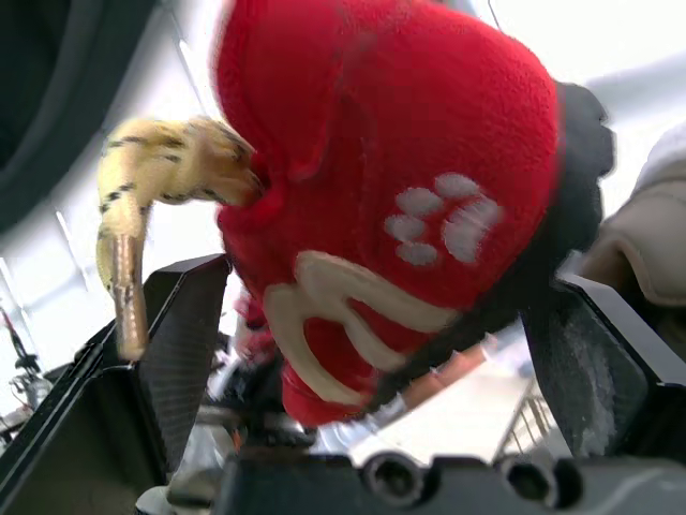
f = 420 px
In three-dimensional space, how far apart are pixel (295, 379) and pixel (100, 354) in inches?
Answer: 2.4 in
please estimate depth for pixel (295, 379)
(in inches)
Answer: 4.6 in
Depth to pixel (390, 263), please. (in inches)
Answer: 3.0 in
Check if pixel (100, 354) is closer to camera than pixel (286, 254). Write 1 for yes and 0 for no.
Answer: 1
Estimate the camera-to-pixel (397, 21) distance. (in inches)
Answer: 2.5 in
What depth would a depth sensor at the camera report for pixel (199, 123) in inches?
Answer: 3.1 in
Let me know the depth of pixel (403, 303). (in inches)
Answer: 3.2 in
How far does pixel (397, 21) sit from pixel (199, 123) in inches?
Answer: 1.6 in
